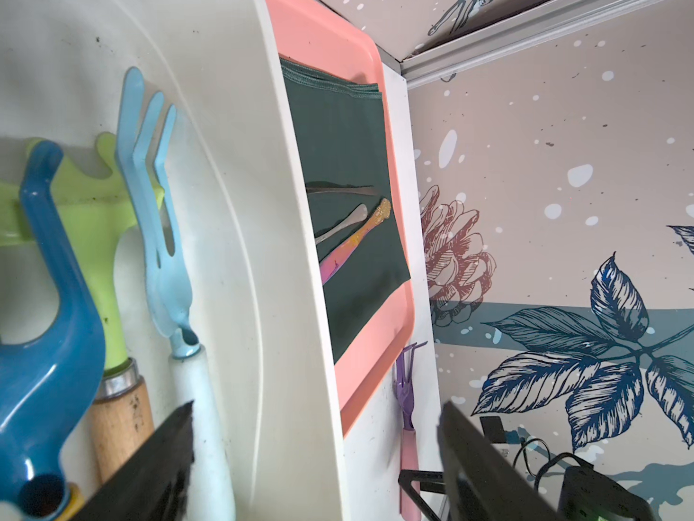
Q1. The storage box at x=252, y=205 sits on which side of the fingers, left or right?
A1. left

Q2. What's the approach-axis offset to the storage box at x=252, y=205 from the fingertips? No need to be exact.
A2. 4 inches

